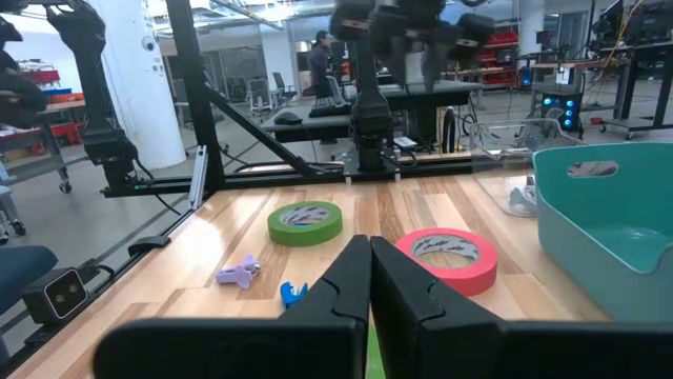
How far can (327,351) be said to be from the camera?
35mm

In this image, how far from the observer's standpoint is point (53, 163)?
11.097ft

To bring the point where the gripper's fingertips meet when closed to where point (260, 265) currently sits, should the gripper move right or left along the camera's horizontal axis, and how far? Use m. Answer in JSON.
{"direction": "left", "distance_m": 0.116}

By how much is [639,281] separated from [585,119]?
14.427ft

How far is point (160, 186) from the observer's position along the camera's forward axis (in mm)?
808

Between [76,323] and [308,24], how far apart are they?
471.5 centimetres

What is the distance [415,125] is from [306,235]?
807 mm

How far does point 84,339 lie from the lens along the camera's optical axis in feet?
1.167

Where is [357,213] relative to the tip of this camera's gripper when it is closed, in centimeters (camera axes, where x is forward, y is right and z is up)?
(49.0, 2.3, -2.1)

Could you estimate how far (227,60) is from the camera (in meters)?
4.583

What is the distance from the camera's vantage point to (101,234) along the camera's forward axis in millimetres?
2522

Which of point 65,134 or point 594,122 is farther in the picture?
point 65,134

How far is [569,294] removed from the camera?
0.352 metres

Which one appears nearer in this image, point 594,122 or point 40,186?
point 594,122

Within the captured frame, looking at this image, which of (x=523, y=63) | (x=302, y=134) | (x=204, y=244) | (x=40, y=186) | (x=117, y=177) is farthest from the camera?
(x=523, y=63)

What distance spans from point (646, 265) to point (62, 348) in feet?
2.082

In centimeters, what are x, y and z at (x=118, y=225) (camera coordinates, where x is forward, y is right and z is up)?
(264.8, -171.4, -27.5)

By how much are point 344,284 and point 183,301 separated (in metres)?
0.396

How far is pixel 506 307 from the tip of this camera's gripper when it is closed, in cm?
30.1

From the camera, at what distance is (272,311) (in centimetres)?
37.3

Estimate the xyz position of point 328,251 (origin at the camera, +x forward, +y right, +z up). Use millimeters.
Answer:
(486, -13, -86)

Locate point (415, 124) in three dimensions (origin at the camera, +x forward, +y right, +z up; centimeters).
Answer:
(118.4, 27.2, 22.8)

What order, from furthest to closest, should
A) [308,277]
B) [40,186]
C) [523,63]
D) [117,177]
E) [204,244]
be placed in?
1. [523,63]
2. [40,186]
3. [117,177]
4. [204,244]
5. [308,277]

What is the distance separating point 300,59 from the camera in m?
4.628

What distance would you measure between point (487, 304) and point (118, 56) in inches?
166.33

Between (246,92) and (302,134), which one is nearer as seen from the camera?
(302,134)

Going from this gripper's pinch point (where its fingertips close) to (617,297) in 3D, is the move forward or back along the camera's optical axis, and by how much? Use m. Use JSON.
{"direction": "forward", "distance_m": 0.181}
